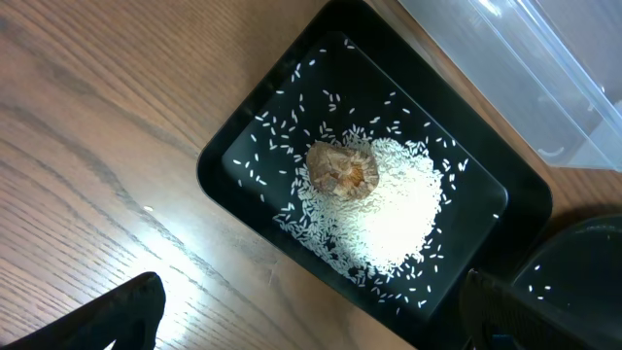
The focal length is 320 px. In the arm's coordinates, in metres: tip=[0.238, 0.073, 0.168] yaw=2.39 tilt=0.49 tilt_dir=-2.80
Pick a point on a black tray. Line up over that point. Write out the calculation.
Black tray: pixel (363, 71)
Spot straight below the gripper: (262, 210)
Gap right in the image ≈ 0.090 m
Gap up in the image ≈ 0.124 m
Image right, in the arm's axes = (cos(yaw), sin(yaw)) = (cos(2.39), sin(2.39)) = (-0.731, 0.683)
Image up, in the arm's axes = (-sin(yaw), cos(yaw)) = (-0.683, -0.731)
Move = gap right × image right + gap up × image up = 0.090 × (-0.731, 0.683) + 0.124 × (-0.683, -0.731) = (-0.150, -0.029) m
Goal = tip + move = (0.238, 0.073) + (-0.150, -0.029) = (0.088, 0.044) m
Length of the move = √((-0.150)² + (-0.029)²) = 0.153 m
Lined up before moving (within 0.02 m)? 0.153 ≥ 0.02, so no
